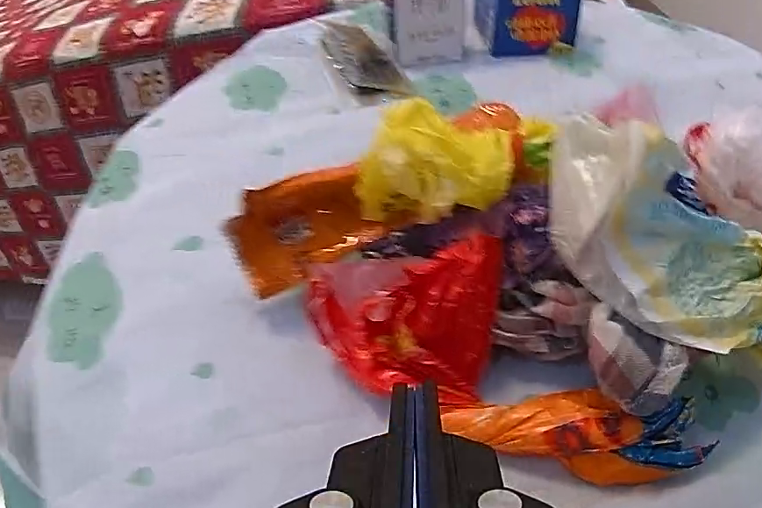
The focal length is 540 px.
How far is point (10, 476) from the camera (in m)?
0.179
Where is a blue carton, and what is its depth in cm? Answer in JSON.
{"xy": [529, 5], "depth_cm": 37.4}
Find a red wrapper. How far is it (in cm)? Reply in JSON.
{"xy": [410, 312], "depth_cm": 17.6}
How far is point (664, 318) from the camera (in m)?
0.138
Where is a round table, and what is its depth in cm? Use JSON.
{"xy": [200, 391], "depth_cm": 19.2}
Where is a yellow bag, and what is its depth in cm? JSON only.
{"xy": [437, 163], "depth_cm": 17.6}
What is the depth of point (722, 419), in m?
0.177
